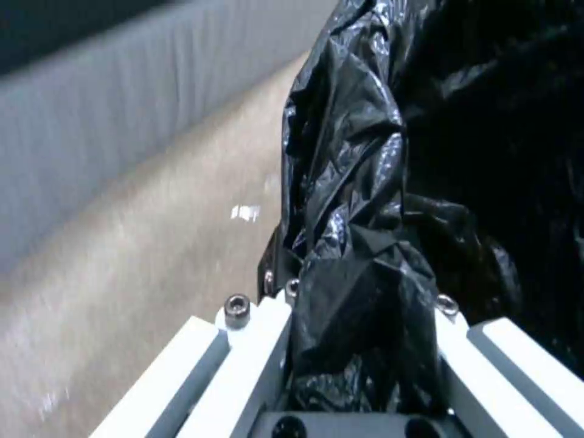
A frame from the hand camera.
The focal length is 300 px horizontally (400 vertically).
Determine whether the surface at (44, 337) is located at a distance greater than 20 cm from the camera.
Yep
